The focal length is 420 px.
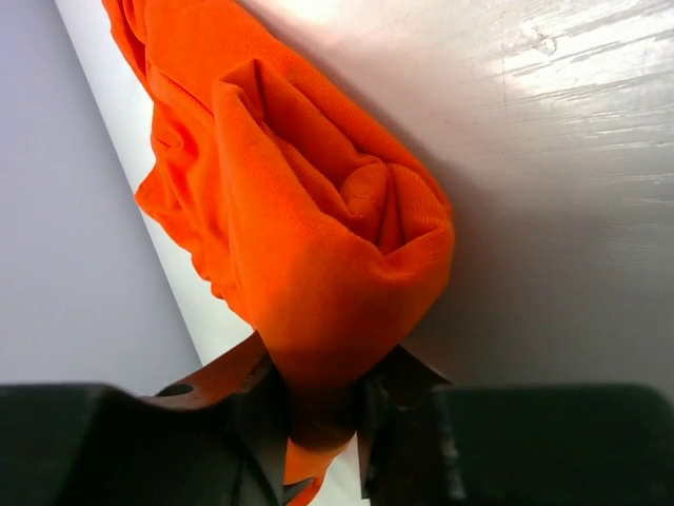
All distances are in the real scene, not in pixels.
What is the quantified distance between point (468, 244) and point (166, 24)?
12.0 centimetres

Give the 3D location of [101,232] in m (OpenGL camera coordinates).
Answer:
(-0.348, 0.035, -0.606)

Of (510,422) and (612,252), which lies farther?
(612,252)

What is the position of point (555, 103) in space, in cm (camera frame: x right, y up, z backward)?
(3.8, 2.7, -7.3)

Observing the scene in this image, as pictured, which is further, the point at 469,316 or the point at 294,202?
the point at 469,316

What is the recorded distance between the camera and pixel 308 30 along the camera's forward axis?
0.126m

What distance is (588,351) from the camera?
85 millimetres

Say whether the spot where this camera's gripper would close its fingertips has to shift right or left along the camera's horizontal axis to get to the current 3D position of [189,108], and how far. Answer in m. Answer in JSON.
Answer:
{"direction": "left", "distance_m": 0.047}

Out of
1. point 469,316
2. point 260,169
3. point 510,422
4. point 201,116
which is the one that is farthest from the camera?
point 201,116

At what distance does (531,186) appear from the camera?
0.083 m

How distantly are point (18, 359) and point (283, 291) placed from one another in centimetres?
67.3

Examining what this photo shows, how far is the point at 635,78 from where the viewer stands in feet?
0.202

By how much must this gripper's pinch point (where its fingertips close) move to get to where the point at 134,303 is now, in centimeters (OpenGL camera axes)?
(-31.3, -5.4, -49.4)

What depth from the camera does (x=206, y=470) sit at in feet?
0.185

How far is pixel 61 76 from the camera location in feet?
1.821

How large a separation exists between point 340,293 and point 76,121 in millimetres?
641

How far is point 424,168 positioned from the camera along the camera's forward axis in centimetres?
9.9

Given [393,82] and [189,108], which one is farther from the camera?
[189,108]

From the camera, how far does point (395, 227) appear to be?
97 mm

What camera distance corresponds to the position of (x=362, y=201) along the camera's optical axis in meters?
0.095

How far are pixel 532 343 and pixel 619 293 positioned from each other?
0.026 meters

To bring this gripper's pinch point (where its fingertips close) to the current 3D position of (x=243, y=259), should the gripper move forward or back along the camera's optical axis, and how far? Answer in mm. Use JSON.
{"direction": "back", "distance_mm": 56}

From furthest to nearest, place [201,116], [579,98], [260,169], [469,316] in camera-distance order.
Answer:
[201,116]
[469,316]
[260,169]
[579,98]

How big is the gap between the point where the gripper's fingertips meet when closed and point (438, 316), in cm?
4.3

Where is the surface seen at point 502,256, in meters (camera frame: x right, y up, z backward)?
(0.037, 0.000, -0.095)

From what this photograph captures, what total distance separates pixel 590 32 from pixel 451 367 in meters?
0.094

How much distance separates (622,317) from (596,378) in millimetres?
17
